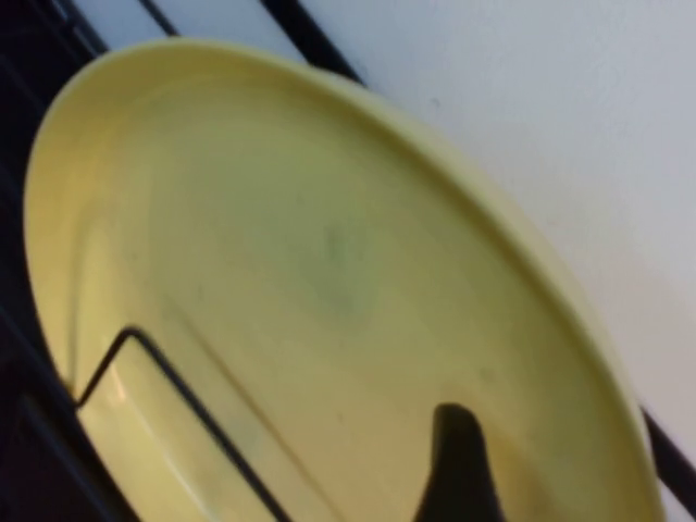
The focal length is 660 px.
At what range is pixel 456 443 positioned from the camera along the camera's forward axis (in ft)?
0.320
